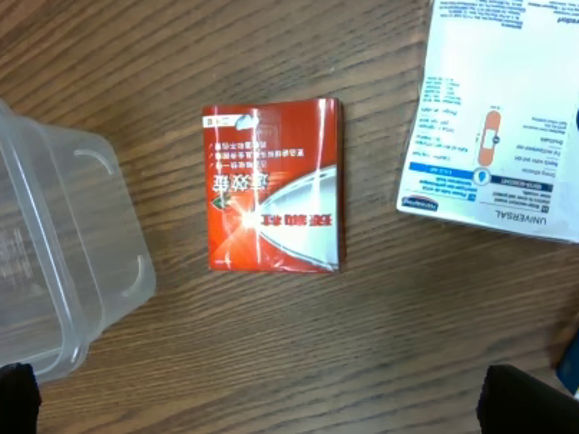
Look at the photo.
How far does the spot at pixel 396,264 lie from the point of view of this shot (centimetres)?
26.0 centimetres.
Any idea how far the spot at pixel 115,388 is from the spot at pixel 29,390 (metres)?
0.241 metres.
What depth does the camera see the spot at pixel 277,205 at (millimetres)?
238 millimetres.
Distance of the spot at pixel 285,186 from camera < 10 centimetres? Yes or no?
No.
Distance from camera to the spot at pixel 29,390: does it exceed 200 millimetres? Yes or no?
No.
